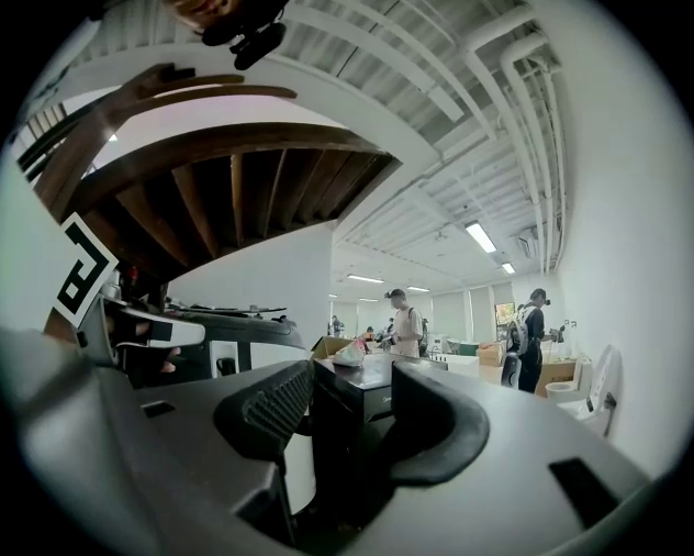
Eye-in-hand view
Compared with the spot at pixel (412,252), is the spot at pixel (209,358) closer to the camera? Reply YES or NO.
YES

Compared with the spot at pixel (260,207), is the spot at pixel (301,290) closer to the camera? Reply YES or NO.
NO

Compared with the spot at pixel (468,255), is the spot at pixel (300,147) closer to the camera? Reply YES or NO.
YES

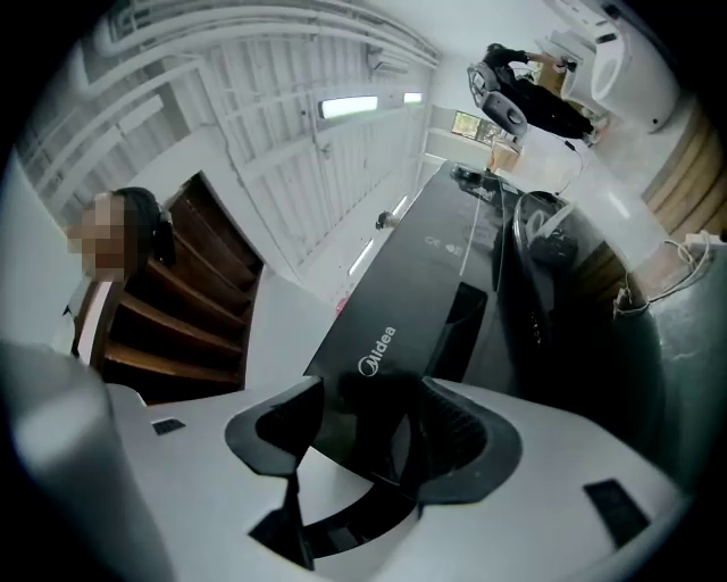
Compared with the spot at pixel (412,190), is the spot at pixel (299,355) closer to the camera? Reply YES or NO.
YES

Compared with the spot at pixel (347,173), is the spot at pixel (339,251) closer to the camera? Reply YES or NO.
NO

Compared with the spot at pixel (283,356), is the spot at pixel (393,136) closer to the camera? Reply YES or NO.
NO

